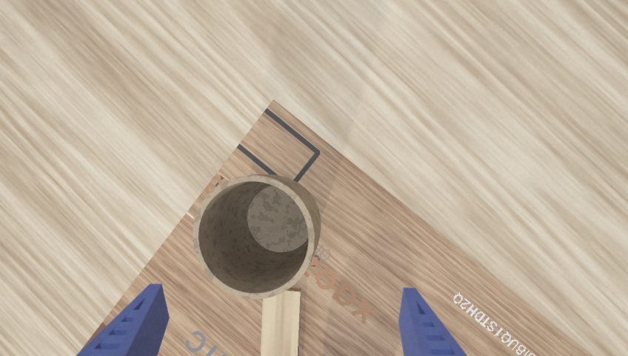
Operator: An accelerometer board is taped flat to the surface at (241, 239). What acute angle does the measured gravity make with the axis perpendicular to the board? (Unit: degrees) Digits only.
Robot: 81
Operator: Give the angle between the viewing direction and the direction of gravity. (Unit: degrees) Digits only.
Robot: 7
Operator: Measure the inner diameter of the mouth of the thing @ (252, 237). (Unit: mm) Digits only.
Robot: 46
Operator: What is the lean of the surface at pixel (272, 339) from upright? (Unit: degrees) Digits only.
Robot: 90
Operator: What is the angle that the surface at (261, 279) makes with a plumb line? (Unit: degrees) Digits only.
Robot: 2
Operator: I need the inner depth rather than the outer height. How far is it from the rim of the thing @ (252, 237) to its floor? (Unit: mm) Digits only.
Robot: 58
